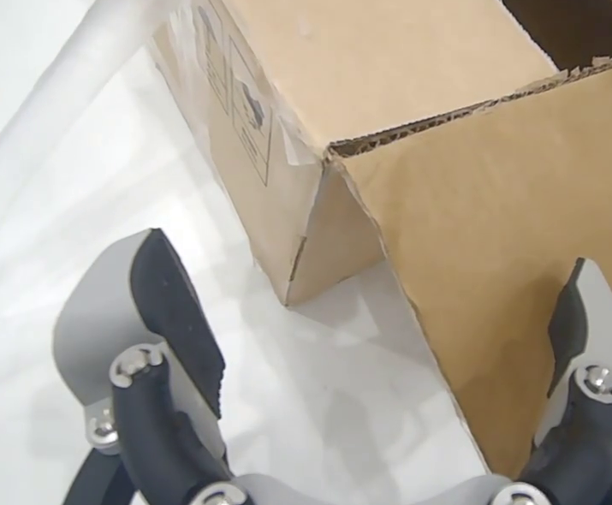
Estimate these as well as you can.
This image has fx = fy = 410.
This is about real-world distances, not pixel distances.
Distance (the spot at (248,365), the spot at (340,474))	8cm
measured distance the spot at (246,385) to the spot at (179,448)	17cm
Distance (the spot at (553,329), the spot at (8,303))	27cm
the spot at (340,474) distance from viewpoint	23cm
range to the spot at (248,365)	25cm
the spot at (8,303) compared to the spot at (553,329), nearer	the spot at (553,329)
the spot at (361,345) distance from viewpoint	26cm
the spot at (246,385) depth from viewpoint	24cm
